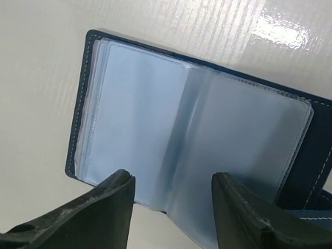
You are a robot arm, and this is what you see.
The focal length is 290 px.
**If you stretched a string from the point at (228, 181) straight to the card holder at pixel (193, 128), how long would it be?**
They're about 2.2 inches apart.

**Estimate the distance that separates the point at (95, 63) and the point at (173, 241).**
It's about 5.3 inches.

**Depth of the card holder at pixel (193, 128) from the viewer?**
About 6.7 inches from the camera.

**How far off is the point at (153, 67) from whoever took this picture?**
It's about 6.7 inches away.

